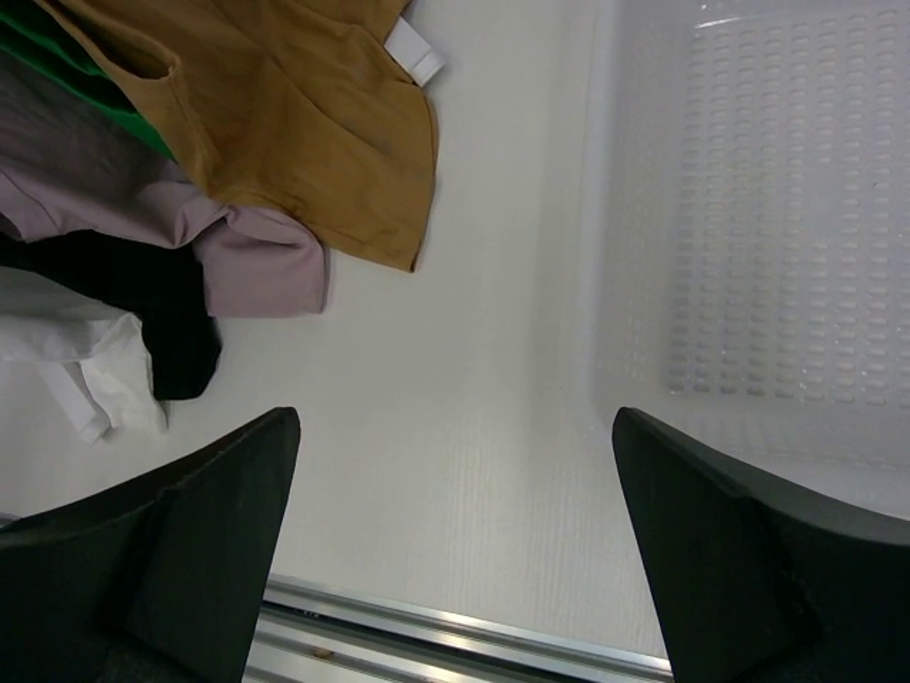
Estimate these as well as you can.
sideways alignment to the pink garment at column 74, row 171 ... 295 millimetres left
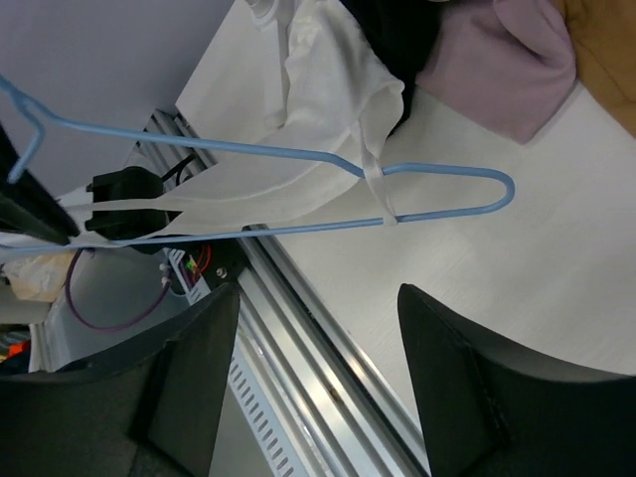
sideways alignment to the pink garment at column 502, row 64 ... 151 millimetres right
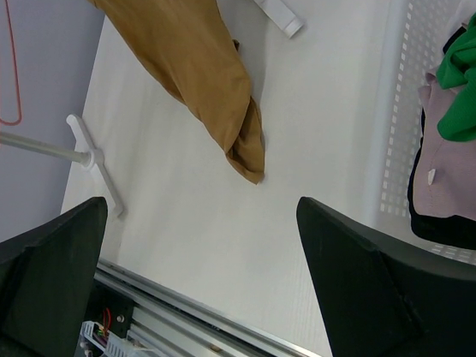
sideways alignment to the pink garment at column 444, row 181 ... 200 millimetres right
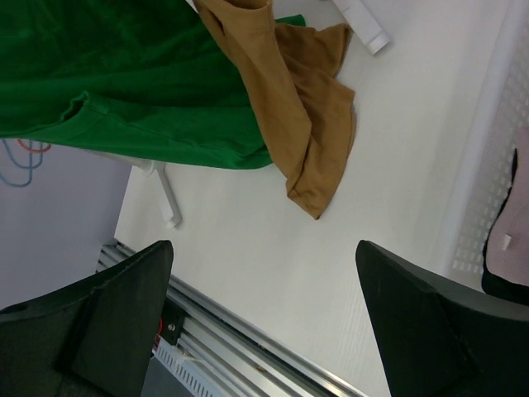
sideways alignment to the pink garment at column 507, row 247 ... 179 millimetres right
